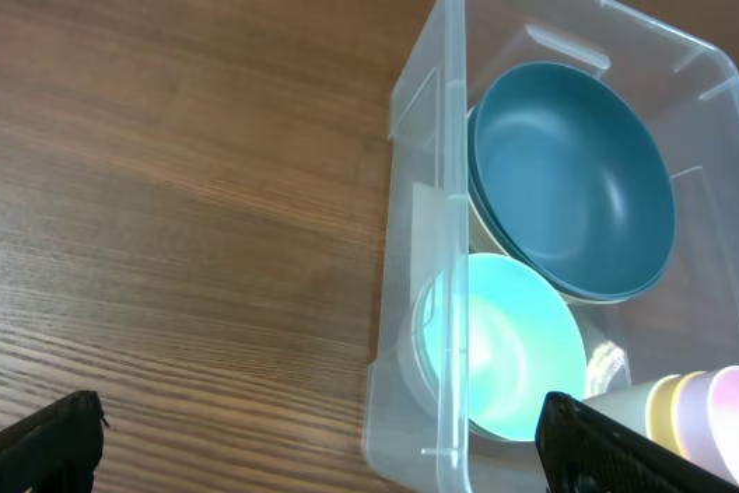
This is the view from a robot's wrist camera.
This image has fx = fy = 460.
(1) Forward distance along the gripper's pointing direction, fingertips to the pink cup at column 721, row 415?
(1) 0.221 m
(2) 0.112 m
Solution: 2
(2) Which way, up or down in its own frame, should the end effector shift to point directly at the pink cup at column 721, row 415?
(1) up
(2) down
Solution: 2
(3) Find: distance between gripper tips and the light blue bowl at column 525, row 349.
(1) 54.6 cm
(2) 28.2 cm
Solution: 2
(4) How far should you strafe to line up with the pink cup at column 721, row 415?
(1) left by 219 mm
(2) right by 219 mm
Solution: 2
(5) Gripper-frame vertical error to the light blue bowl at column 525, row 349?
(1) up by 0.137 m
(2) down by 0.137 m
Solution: 2
